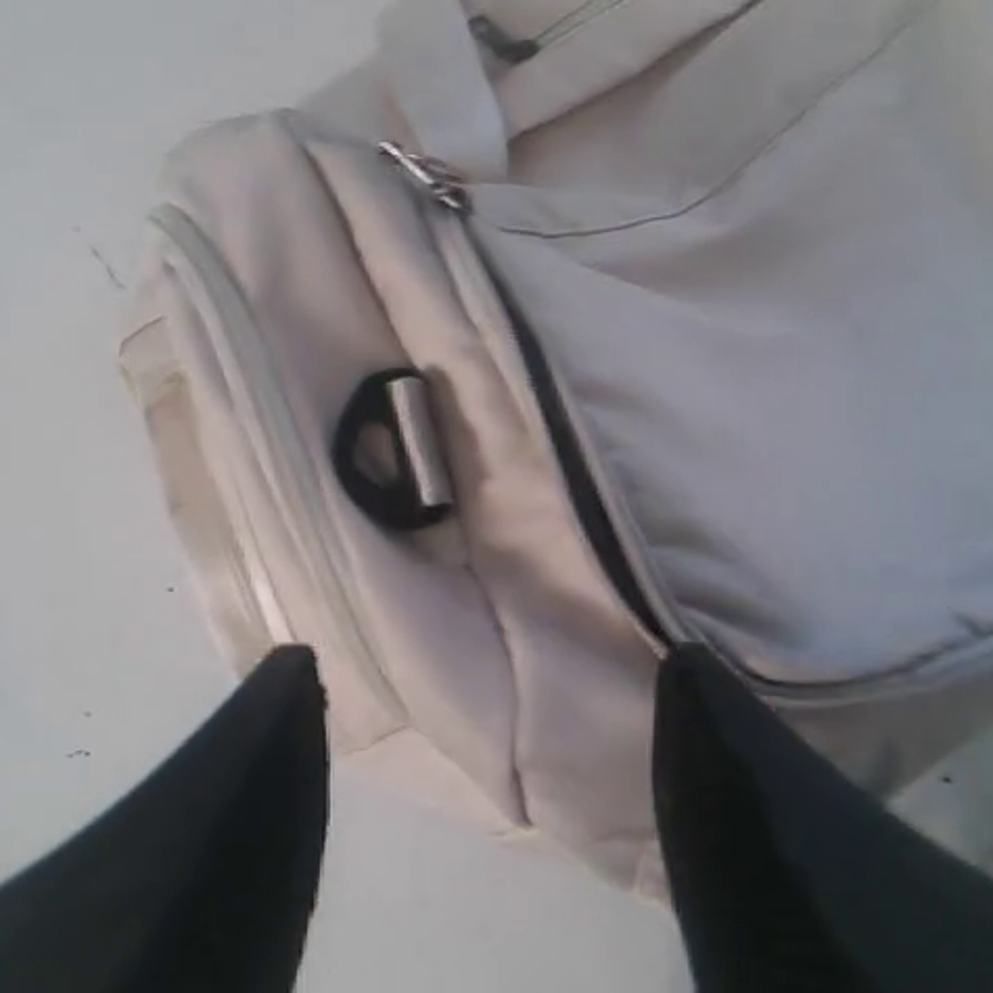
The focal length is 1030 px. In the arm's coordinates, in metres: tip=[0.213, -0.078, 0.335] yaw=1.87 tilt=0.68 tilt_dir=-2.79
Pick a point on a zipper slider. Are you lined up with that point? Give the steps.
Zipper slider: pixel (433, 176)
Where the gripper would land if it went straight down: (502, 757)
Offset right in the picture ≈ -0.020 m
Offset up in the picture ≈ 0.165 m
Picture right, in the arm's axes = (cos(yaw), sin(yaw)) = (cos(1.87), sin(1.87)) = (-0.295, 0.956)
Picture up, in the arm's axes = (-sin(yaw), cos(yaw)) = (-0.956, -0.295)
Move = offset right × picture right + offset up × picture up = -0.020 × (-0.295, 0.956) + 0.165 × (-0.956, -0.295) = (-0.152, -0.068) m
Goal = tip + move = (0.213, -0.078) + (-0.152, -0.068) = (0.061, -0.146) m
Distance to move = √((-0.152)² + (-0.068)²) = 0.167 m
Lined up (within 0.02 m)? 0.167 ≥ 0.02, so no
